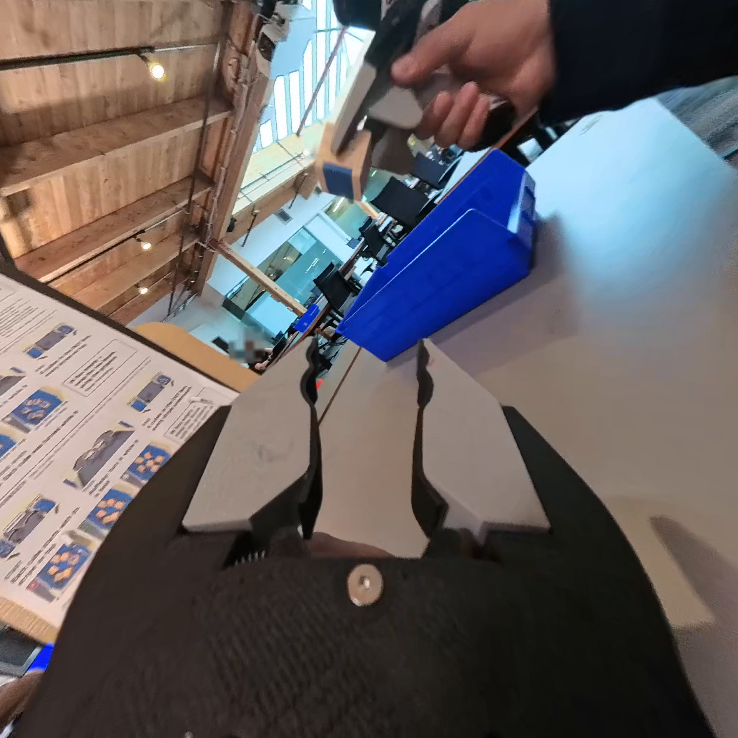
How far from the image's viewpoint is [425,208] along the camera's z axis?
202.5 centimetres

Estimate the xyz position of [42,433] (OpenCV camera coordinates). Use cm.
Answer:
(-38.4, 7.6, 36.4)

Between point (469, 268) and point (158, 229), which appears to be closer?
point (469, 268)

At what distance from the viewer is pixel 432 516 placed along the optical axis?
2.86 inches

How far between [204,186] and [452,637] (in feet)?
20.475

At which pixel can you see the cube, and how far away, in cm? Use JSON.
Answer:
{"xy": [341, 167], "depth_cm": 25.3}

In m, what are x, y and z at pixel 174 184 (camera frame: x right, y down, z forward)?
(-2.906, -2.763, 4.631)

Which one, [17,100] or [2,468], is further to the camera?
[17,100]

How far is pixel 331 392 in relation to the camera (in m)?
0.701

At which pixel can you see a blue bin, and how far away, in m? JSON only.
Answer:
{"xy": [447, 263], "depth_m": 0.357}

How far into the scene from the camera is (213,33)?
3386mm

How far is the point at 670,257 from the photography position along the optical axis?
0.211 meters

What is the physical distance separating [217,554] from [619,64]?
14.50 inches

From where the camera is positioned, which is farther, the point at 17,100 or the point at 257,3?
the point at 257,3

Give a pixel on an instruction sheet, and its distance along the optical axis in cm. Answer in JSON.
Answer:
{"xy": [72, 419], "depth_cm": 37.9}

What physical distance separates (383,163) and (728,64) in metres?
0.245

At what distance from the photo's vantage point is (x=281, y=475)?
0.236 ft

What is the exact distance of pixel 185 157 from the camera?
14.583 ft

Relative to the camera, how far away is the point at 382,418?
1.324 feet

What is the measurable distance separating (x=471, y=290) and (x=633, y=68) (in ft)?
0.678
